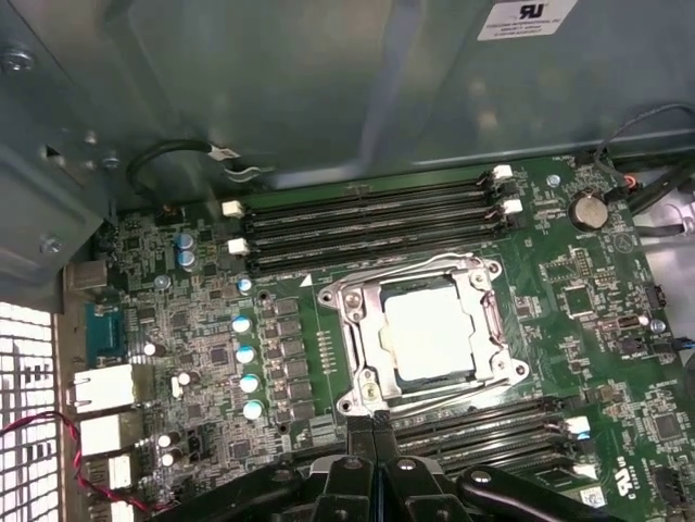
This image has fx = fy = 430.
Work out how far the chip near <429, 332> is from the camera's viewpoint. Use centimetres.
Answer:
22.0
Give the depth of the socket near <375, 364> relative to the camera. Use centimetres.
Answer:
21.5
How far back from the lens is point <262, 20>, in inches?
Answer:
5.1
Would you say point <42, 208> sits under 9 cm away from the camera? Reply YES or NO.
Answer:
NO.
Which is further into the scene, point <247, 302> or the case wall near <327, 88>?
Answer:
point <247, 302>
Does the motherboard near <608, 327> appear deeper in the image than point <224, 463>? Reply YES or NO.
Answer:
YES.
